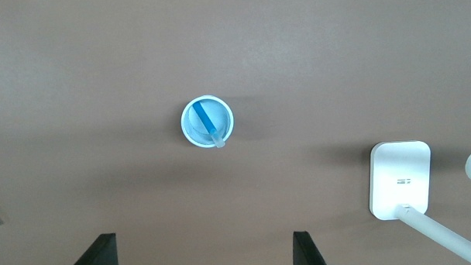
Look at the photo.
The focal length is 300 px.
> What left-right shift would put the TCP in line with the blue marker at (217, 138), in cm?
0.1 cm right.
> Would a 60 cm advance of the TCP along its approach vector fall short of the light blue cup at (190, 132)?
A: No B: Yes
A: No
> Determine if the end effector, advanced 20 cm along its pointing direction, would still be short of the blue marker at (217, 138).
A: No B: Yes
B: Yes
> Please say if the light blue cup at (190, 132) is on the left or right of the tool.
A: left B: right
A: left
